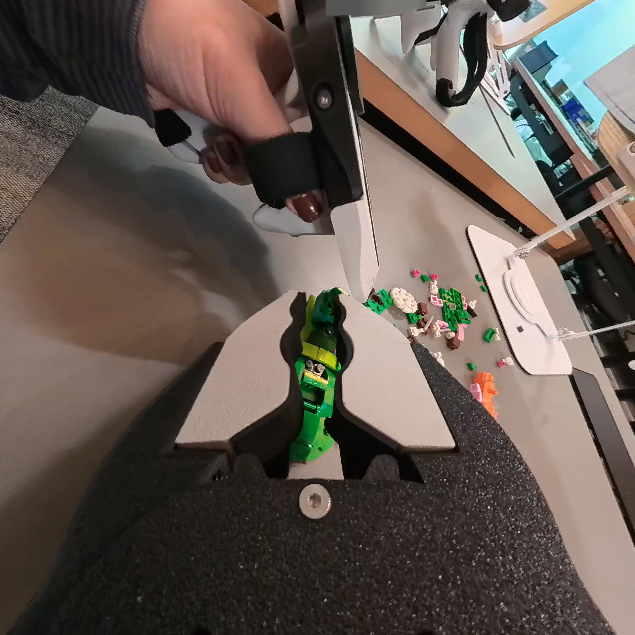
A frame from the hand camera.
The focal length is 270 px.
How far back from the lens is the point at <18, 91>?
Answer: 12 cm.
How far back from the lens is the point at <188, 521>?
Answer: 5 cm.
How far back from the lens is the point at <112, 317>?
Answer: 13 cm.
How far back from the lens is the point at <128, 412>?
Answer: 12 cm.
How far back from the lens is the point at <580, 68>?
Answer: 360 cm.
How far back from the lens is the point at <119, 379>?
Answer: 12 cm.
